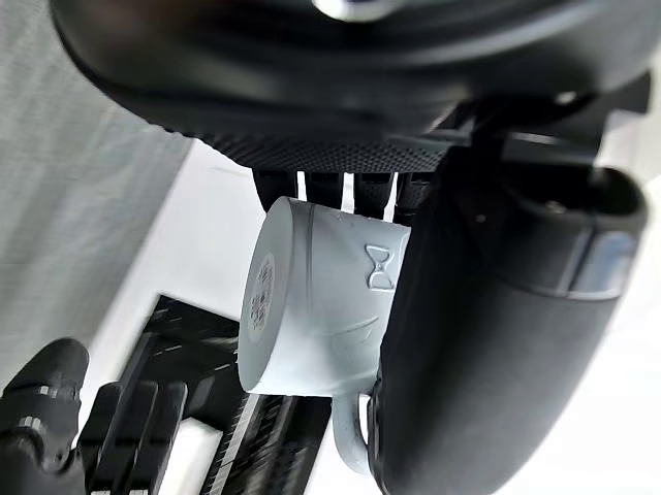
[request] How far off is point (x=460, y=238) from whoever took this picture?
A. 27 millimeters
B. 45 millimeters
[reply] B. 45 millimeters
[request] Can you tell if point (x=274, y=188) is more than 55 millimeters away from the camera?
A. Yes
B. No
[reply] A. Yes
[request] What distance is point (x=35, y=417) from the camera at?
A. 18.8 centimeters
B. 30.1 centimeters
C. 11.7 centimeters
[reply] C. 11.7 centimeters
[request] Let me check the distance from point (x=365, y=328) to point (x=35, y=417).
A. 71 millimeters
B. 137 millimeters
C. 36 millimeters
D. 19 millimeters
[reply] B. 137 millimeters
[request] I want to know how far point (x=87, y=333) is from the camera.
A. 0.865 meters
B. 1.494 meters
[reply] A. 0.865 meters
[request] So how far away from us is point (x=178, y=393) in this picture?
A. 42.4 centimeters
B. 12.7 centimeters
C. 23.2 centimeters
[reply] C. 23.2 centimeters
